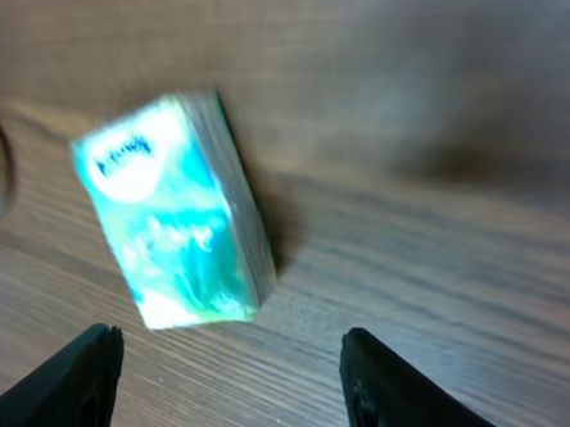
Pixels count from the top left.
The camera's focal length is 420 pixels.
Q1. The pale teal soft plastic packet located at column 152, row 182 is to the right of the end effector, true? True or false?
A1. false

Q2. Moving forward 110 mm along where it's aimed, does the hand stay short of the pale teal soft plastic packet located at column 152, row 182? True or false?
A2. false

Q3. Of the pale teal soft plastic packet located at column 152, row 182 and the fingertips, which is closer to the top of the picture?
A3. the pale teal soft plastic packet located at column 152, row 182

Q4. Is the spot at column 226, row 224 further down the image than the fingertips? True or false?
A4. false

